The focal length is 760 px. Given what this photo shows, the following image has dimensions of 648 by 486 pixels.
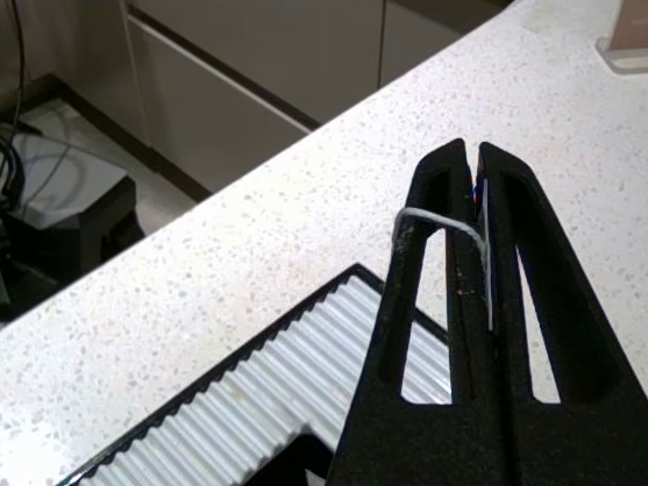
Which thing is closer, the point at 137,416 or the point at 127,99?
the point at 137,416

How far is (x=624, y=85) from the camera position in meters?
0.567

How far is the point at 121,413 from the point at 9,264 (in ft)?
3.440

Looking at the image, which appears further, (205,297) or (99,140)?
(99,140)

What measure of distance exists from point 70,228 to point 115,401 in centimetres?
97.0

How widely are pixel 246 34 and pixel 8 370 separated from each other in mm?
845

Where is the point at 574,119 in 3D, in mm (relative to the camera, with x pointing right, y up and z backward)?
(183, 90, -537)

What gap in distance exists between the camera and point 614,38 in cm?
57.6

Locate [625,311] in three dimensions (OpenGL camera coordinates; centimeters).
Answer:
(17.2, -3.9, -42.0)

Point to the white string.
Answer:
[436, 220]

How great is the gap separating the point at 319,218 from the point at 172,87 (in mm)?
1010

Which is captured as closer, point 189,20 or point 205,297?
point 205,297

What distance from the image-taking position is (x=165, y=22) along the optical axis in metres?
1.307

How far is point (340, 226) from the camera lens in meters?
0.462

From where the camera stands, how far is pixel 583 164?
0.503 metres

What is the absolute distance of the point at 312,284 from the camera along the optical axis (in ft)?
1.407

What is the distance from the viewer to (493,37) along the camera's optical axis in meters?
0.606

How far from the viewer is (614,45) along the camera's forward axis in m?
0.579
